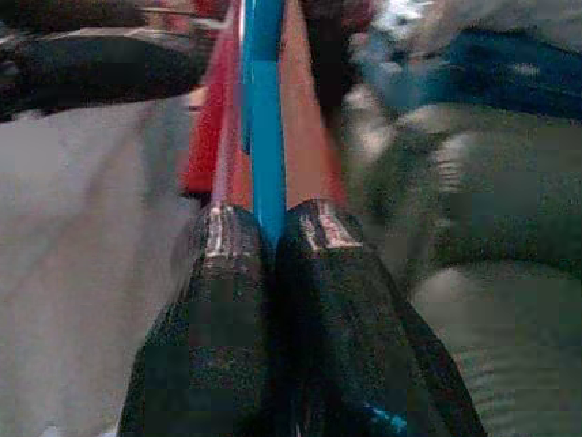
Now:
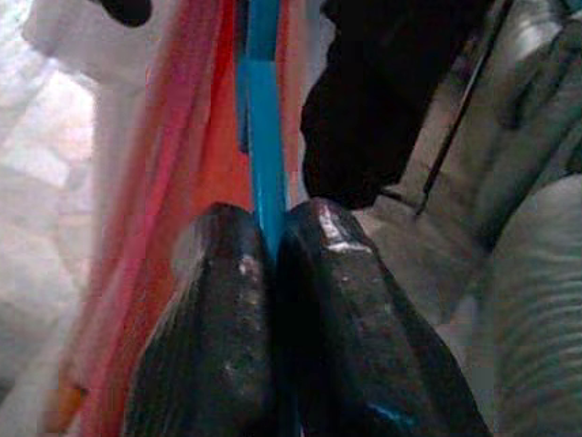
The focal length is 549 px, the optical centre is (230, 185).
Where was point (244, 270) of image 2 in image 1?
on the gripper
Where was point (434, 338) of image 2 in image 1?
on the gripper
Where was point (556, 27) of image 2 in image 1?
[390, 130]
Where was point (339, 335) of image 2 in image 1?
on the gripper
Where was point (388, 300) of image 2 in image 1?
on the gripper
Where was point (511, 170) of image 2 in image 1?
[392, 265]
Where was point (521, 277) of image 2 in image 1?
hidden
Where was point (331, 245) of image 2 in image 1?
on the gripper
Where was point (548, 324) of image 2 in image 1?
hidden
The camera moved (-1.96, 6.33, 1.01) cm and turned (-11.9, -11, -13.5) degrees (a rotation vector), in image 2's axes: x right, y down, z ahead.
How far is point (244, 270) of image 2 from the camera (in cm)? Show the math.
Match in image 1: it moves with the camera, so can't triangulate
Depth by eye ≈ 7.1 cm
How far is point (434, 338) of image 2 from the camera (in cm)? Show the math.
Match in image 1: it moves with the camera, so can't triangulate
Depth by eye ≈ 6.6 cm
